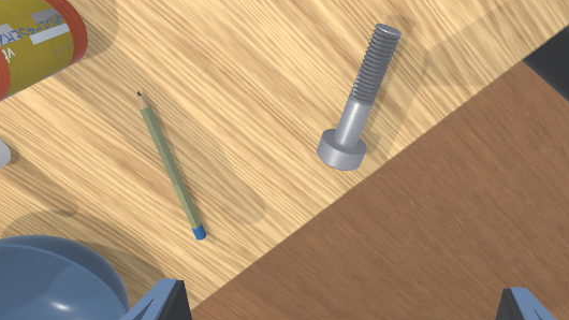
**The gripper needs to line up with the bowl at (x=55, y=297); what side-to-side move does that take, in inches? No need to be exact. Spell it out.**
Left: ten inches

**Please estimate the fingertips' distance from the pencil at (x=171, y=166). (Unit: inches) No need to be exact. Spell it out.**
Eight inches

**Should the hand be moved left or right to match up with the spot at pixel (x=193, y=303)?**
Left

**My fingers need to get to the bolt at (x=359, y=103). Left or right, up or down, forward or back, by how much each, in inches? No need to be exact. Spell it out.**
Right: zero inches; up: zero inches; forward: six inches

**Guess how far the bowl at (x=55, y=297) is from the lens. (Unit: inches) No need to be exact. Spell it out.**
Fourteen inches

**Would the spot at pixel (x=193, y=303) remain out ahead of the end effector after it moves 3.7 inches forward? Yes or no?**
Yes

